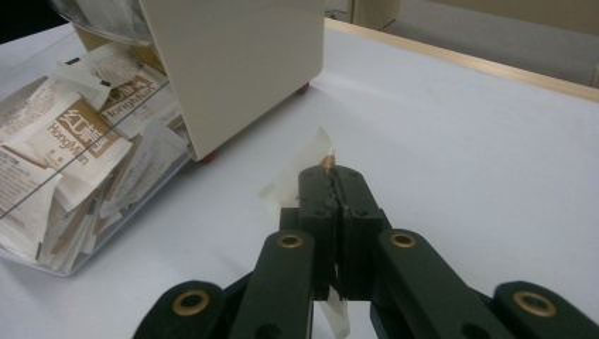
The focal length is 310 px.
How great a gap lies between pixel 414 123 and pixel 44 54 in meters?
0.29

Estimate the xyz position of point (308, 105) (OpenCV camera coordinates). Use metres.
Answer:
(0.009, -0.061, 0.295)

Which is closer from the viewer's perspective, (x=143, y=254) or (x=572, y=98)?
(x=143, y=254)

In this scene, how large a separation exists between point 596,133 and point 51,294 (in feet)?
1.39

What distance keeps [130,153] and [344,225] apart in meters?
0.15

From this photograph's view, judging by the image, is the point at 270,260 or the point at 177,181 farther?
the point at 177,181

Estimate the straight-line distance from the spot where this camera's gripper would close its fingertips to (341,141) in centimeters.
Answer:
15.2

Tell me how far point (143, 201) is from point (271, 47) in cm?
14.1

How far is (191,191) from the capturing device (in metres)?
0.23

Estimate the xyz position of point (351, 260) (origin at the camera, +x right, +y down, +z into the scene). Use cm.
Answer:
(1.3, 2.3, 7.9)

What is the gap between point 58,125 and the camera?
18.3 centimetres

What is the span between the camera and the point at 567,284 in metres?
0.17

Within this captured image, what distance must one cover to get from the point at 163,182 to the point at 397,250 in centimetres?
18.2

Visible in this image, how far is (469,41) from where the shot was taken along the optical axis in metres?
1.70

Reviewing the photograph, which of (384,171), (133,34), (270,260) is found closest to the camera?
(270,260)

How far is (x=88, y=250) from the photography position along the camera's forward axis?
0.600 ft

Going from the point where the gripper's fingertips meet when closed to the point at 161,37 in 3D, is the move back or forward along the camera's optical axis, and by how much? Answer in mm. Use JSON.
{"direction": "forward", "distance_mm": 47}

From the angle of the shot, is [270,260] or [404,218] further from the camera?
[404,218]

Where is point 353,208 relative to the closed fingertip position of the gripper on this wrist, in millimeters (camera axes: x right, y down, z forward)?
(6, 4, -31)

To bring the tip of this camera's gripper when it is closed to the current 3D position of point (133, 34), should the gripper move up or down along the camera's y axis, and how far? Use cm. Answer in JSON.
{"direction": "up", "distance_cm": 7.6}

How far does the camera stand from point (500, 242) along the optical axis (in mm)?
194

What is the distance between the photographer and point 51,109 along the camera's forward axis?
0.19 metres

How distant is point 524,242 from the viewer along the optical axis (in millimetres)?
194

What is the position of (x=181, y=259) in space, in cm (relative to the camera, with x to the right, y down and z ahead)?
(-7.2, 5.6, 18.9)

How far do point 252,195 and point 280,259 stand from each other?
0.524 feet

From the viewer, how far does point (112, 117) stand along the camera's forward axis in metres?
0.20

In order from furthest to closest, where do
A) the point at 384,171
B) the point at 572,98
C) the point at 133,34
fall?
1. the point at 572,98
2. the point at 384,171
3. the point at 133,34
